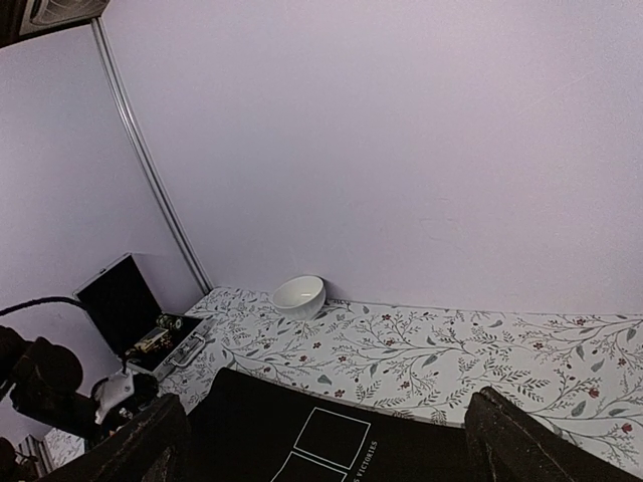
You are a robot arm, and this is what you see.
Are the camera and point (186, 372) separated by more than 100 centimetres? Write 1 for yes and 0 for no.
=> 0
Of point (144, 421) and point (102, 62), which sits deeper in the scene? Answer in a sentence.
=> The more distant is point (102, 62).
Estimate the real-world distance between point (186, 372) and point (601, 235). Tell me briefly.
=> Just about 83.0 centimetres.
Compute the depth of point (601, 235) in camera coordinates. Tell me briefly.
=> 38.6 centimetres or so.
I'm wondering how far point (144, 421) is from point (411, 89). Tell me briefly.
=> Around 49.4 centimetres.
Tell me the distance from the viewpoint to point (411, 89). Tell me briefly.
=> 45.3 centimetres.
Where along the depth axis is point (529, 79), counting from the camera? Tell me briefly.
=> 35.5 centimetres or so.
